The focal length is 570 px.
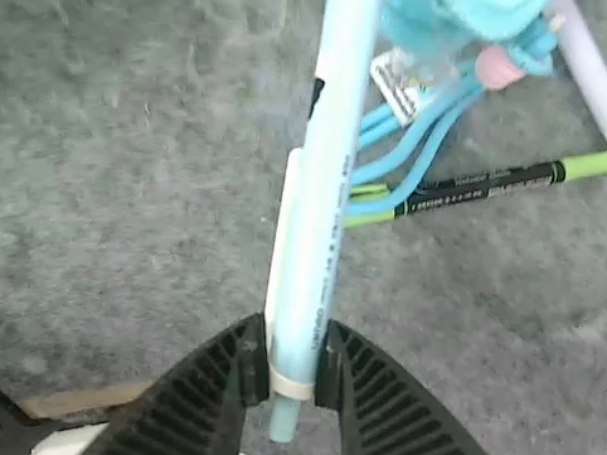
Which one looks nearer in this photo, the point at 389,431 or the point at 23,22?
the point at 389,431

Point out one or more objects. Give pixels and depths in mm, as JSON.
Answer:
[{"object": "pale lilac marker", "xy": [592, 85], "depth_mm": 234}, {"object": "light blue pen", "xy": [315, 197], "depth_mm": 122}]

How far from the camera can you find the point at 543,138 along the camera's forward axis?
0.238 metres

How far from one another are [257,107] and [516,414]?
0.584ft

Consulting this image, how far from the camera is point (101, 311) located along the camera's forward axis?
0.237m

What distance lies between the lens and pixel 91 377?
240mm

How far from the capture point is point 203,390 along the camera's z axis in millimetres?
108

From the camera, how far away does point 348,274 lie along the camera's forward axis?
24.0 centimetres

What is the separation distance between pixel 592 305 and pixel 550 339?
2.4cm

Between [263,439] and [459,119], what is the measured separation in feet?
0.528

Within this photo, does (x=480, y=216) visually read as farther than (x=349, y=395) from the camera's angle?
Yes

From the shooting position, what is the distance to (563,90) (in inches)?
9.30

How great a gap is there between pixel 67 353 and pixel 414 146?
0.545 feet

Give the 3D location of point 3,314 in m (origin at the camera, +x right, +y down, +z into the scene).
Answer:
(-0.120, 0.035, 0.234)

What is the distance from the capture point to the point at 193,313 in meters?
0.239

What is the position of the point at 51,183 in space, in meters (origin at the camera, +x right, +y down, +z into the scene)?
(-0.098, -0.017, 0.229)

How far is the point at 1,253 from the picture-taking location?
0.231 meters
